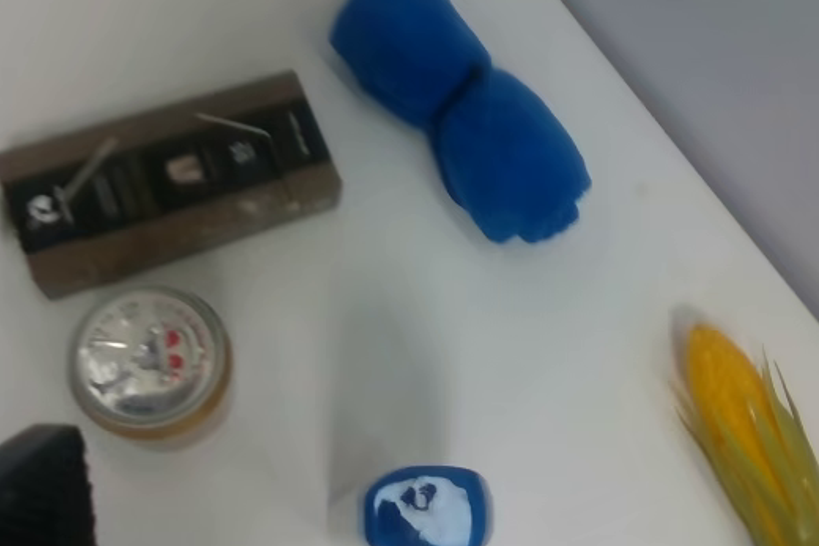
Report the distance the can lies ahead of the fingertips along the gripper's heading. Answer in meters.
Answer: 0.250
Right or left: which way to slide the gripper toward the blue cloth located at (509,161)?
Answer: right
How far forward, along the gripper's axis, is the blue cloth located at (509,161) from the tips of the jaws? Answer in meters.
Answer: 0.372
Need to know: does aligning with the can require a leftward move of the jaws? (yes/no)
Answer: yes
